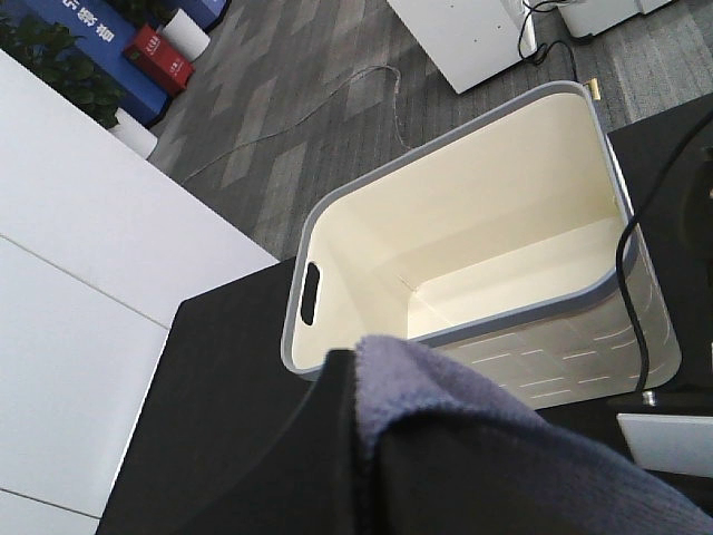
Input: I need to know which is nearer the camera, the spot at pixel (261, 297) or the spot at pixel (364, 29). Reply in plain English.
Output: In the comparison between the spot at pixel (261, 297) and the spot at pixel (364, 29), the closer to the camera is the spot at pixel (261, 297).
Input: For this image, determine the depth of the spot at pixel (500, 350). Reply in plain English.
Output: From the lens, the spot at pixel (500, 350) is about 0.48 metres away.
Input: The spot at pixel (686, 105) or the spot at pixel (90, 276), which one's closer? Reply in plain English.
Output: For the spot at pixel (90, 276) versus the spot at pixel (686, 105), closer to the camera is the spot at pixel (686, 105).
